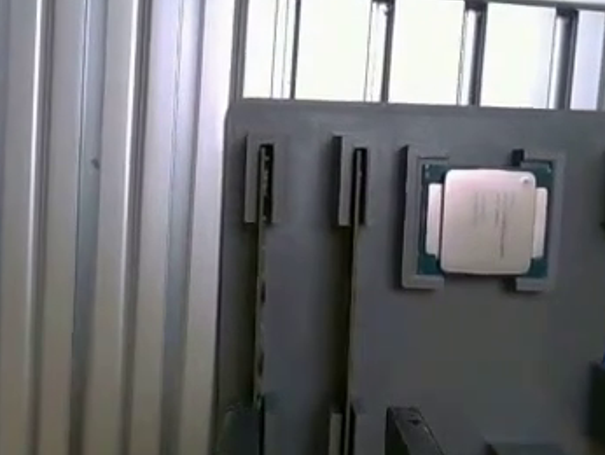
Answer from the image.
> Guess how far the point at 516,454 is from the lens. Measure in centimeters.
29.3 centimeters
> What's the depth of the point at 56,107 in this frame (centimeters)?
28.3 centimeters
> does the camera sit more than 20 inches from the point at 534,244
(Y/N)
N
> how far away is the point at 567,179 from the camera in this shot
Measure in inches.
11.6 inches
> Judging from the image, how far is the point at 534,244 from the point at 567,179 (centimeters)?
3.4 centimeters
